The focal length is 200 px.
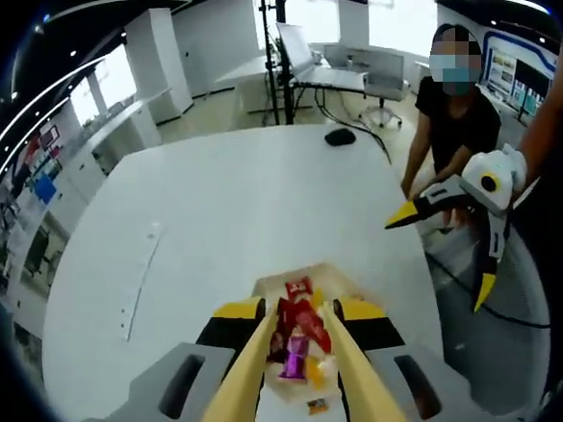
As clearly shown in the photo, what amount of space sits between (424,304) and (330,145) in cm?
48.3

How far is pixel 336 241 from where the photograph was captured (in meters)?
0.358

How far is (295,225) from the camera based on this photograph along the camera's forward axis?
0.396 meters

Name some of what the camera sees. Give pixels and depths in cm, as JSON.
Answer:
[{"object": "red foil-wrapped sweet", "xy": [303, 317], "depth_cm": 24.8}]

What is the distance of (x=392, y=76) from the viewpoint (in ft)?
6.142

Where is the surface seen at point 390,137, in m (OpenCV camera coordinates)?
(1.197, -0.824, 1.930)

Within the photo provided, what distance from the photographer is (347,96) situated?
111.37 inches

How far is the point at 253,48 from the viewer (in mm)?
3178

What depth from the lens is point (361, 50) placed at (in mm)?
2882

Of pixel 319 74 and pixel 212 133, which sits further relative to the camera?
pixel 212 133

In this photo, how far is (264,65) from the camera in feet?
6.550

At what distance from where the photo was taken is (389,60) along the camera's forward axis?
1769 millimetres

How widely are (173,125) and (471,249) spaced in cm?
404.2

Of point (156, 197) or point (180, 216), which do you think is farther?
point (156, 197)

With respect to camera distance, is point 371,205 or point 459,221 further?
point 371,205

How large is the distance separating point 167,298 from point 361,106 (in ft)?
10.099

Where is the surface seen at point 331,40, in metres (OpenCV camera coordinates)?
(0.919, -3.455, 2.946)

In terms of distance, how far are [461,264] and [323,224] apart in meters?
0.284
